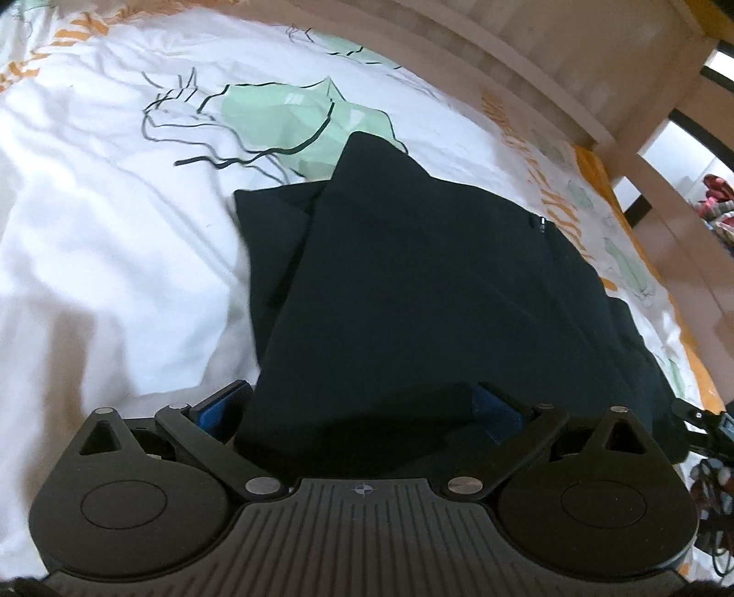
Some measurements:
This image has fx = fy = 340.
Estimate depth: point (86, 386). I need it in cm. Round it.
Approximately 9 centimeters
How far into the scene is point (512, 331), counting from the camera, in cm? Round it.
Approximately 18 centimeters
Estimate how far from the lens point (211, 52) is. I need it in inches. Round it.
Approximately 13 inches
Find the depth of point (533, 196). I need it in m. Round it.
Approximately 0.48 meters
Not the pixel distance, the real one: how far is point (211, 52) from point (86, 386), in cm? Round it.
Approximately 44 centimeters
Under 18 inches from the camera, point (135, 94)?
Yep
